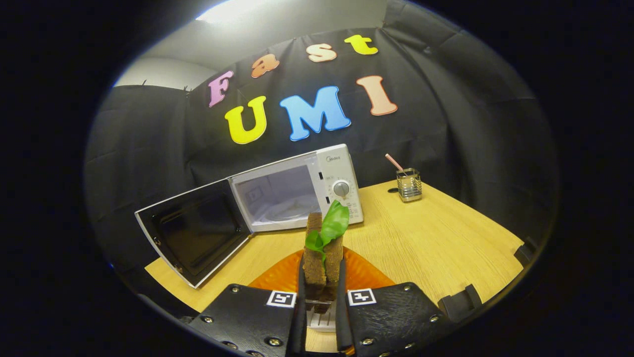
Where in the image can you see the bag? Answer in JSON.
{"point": null}
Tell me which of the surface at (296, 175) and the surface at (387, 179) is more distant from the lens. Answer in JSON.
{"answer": "surface at (387, 179)"}
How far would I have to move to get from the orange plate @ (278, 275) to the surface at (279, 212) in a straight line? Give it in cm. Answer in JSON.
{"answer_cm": 51.4}
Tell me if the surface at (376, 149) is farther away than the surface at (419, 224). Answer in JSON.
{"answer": true}
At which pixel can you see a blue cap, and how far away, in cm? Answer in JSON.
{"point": null, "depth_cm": null}
